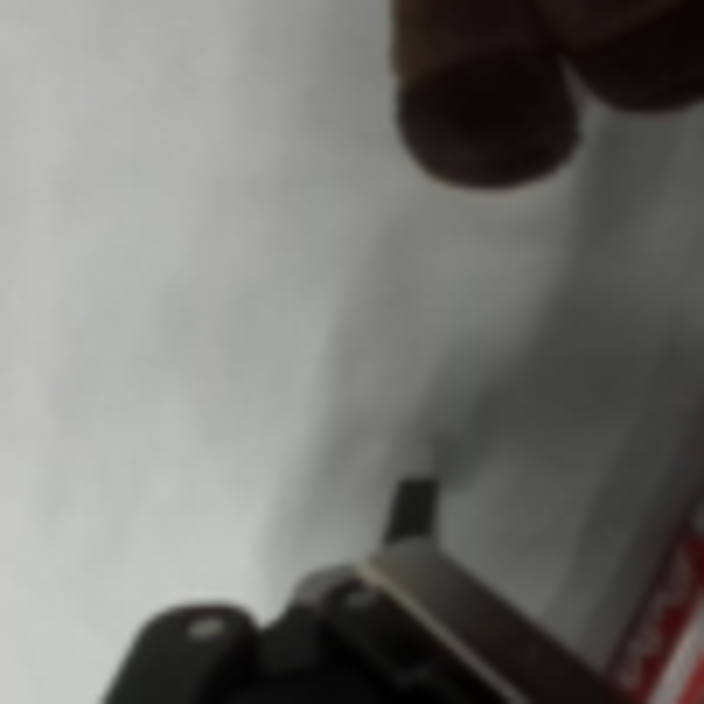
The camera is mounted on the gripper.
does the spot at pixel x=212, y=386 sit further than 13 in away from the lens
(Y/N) N
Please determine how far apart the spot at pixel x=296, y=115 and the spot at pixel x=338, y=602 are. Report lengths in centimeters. I get 9.2 cm.
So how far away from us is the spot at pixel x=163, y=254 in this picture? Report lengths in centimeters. Depth: 16.8 cm.
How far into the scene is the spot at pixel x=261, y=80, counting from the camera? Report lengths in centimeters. I'd say 15.9 cm.
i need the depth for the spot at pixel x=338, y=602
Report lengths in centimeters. 10.6 cm, roughly.
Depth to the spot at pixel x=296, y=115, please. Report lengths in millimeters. Close to 159 mm.
